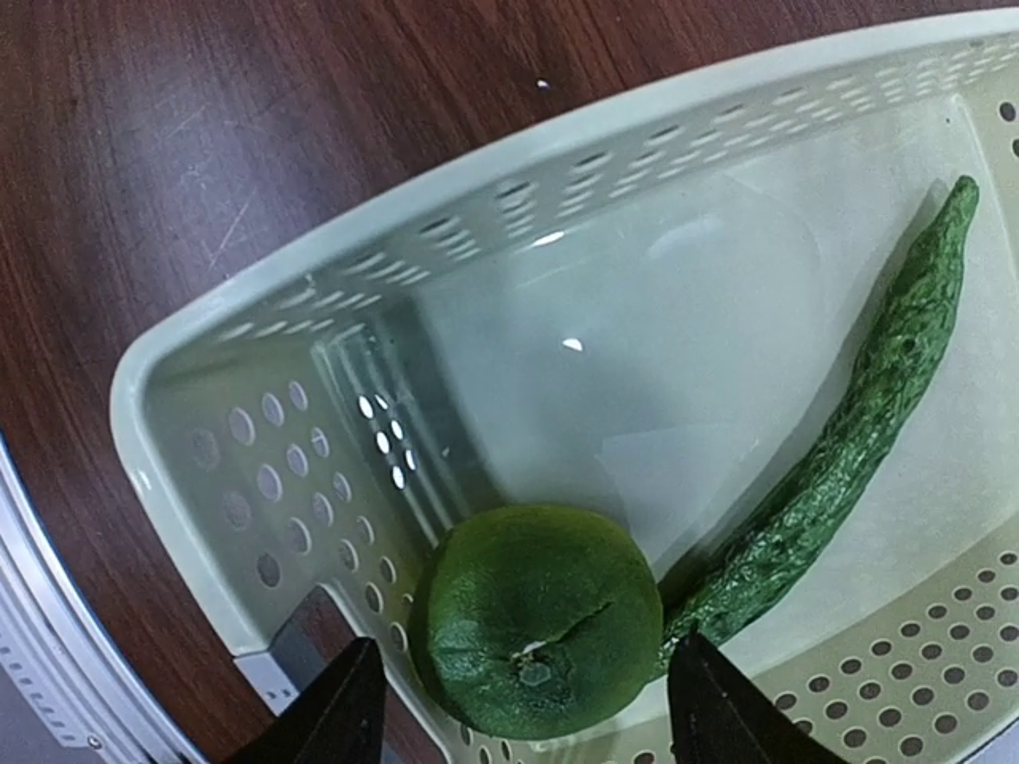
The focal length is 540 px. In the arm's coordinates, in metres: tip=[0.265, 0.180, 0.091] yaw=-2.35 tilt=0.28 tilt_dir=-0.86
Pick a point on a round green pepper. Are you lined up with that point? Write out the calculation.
Round green pepper: at (540, 623)
Spot straight below the gripper: (522, 585)
Gap right in the picture ≈ 0.004 m
Gap up in the picture ≈ -0.010 m
Picture right, in the arm's axes = (cos(yaw), sin(yaw)) = (cos(-2.35), sin(-2.35)) = (-0.703, -0.711)
Picture up, in the arm's axes = (-sin(yaw), cos(yaw)) = (0.711, -0.703)
Move = gap right · picture right + gap up · picture up = 0.004 · (-0.703, -0.711) + (-0.010) · (0.711, -0.703) = (-0.010, 0.004) m
Target = tip + move = (0.265, 0.180) + (-0.010, 0.004) = (0.255, 0.184) m
Length of the move = √((-0.010)² + 0.004²) = 0.011 m
Lined up (within 0.02 m)? 0.011 < 0.02, so yes
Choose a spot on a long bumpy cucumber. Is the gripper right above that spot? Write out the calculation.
Long bumpy cucumber: at (860, 462)
Spot straight below the gripper: (522, 585)
Gap right in the picture ≈ 0.105 m
Gap up in the picture ≈ 0.019 m
Picture right, in the arm's axes = (cos(yaw), sin(yaw)) = (cos(-2.35), sin(-2.35)) = (-0.703, -0.711)
Picture up, in the arm's axes = (-sin(yaw), cos(yaw)) = (0.711, -0.703)
Move = gap right · picture right + gap up · picture up = 0.105 · (-0.703, -0.711) + 0.019 · (0.711, -0.703) = (-0.060, -0.088) m
Target = tip + move = (0.265, 0.180) + (-0.060, -0.088) = (0.205, 0.092) m
Length of the move = √((-0.060)² + (-0.088)²) = 0.107 m
Lined up (within 0.02 m)? 0.107 ≥ 0.02, so no
